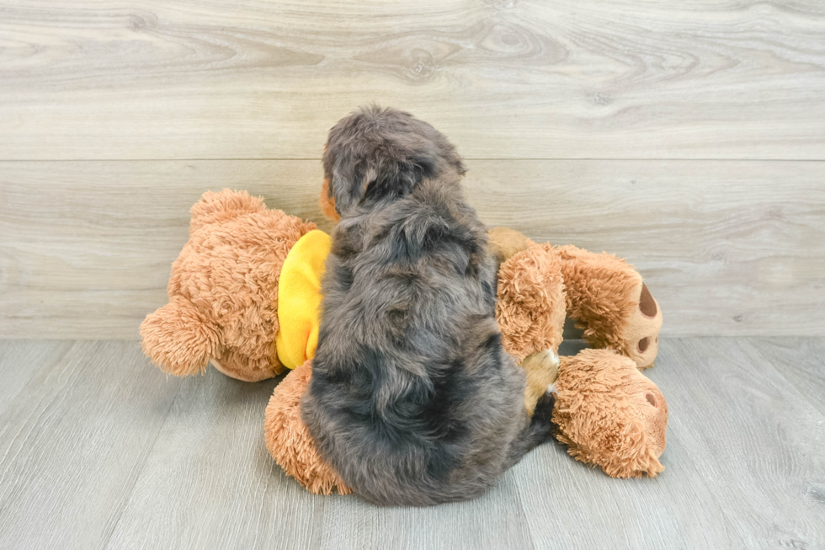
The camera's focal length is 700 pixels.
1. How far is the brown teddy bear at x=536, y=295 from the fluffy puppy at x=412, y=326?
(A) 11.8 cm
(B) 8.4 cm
(A)
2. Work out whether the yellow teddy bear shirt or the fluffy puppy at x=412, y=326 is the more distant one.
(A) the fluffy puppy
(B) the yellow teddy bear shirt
(B)
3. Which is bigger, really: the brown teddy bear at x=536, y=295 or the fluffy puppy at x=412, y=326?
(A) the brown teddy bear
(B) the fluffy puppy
(A)
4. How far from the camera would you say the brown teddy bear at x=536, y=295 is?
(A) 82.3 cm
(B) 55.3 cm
(B)
